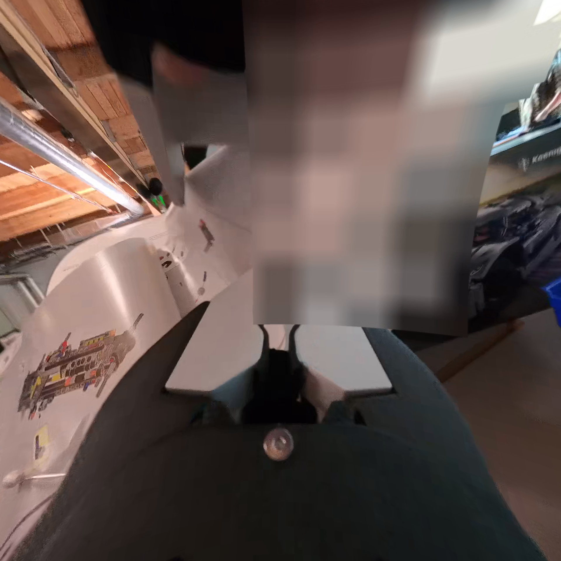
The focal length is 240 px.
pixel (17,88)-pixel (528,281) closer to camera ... pixel (528,281)
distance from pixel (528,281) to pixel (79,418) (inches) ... 22.6
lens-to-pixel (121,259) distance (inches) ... 9.4
